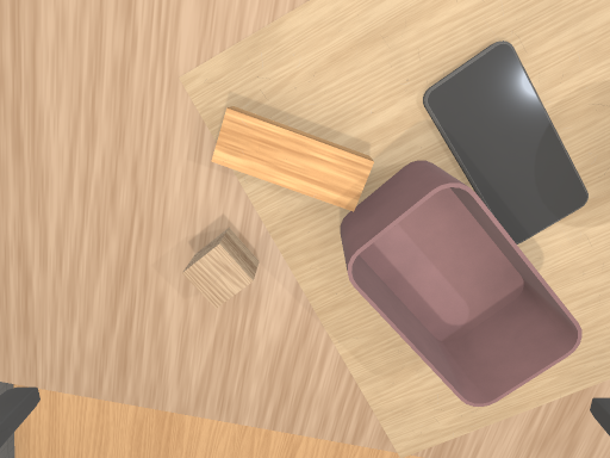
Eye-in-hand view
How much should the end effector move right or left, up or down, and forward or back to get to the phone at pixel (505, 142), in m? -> Go 0.141 m right, 0.021 m up and 0.253 m forward.
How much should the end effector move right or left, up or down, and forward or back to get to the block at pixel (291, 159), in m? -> Go 0.016 m left, 0.011 m up and 0.234 m forward.
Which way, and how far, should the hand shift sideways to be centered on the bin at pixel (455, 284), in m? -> Estimate: 0.119 m right.
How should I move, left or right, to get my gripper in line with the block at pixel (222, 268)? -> Left, no doubt.
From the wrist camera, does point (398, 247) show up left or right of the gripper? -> Right!
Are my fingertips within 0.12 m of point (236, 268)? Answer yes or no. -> no
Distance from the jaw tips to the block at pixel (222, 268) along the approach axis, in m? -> Roughly 0.224 m.
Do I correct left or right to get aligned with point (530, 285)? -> I'm going with right.
